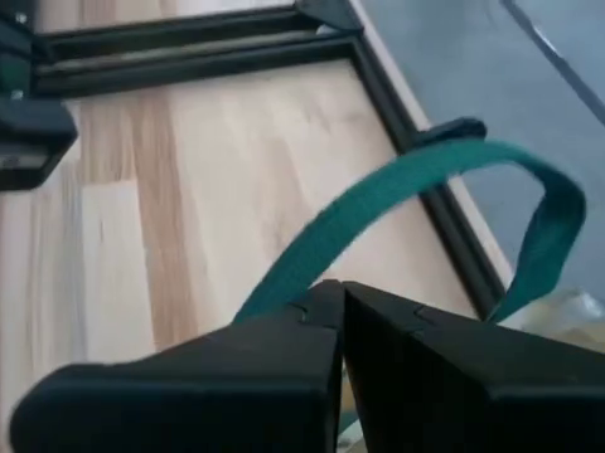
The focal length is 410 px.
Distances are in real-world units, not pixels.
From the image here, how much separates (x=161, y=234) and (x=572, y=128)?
73.26 inches

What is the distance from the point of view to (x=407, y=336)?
6.2 cm

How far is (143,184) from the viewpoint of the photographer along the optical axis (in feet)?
1.109

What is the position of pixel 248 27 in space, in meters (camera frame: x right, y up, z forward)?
(-0.056, 0.209, 0.428)

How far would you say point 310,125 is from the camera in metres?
0.382

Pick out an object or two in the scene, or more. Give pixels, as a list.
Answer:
- green handle (429,170)

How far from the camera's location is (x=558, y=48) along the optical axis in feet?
6.315

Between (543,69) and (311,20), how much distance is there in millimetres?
1845

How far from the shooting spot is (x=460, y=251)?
31.5 centimetres

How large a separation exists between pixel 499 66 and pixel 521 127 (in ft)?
1.221

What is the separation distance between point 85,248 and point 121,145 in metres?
0.101

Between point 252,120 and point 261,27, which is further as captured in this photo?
point 261,27

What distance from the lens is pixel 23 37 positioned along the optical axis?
36.9 centimetres

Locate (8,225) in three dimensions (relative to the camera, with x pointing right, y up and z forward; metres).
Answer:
(-0.226, 0.000, 0.312)

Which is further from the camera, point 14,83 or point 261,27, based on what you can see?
point 261,27

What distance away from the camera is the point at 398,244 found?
12.74 inches

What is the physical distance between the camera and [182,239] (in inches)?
12.40

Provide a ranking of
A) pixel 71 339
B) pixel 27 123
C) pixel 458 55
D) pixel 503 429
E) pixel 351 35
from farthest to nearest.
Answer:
pixel 458 55, pixel 351 35, pixel 71 339, pixel 27 123, pixel 503 429
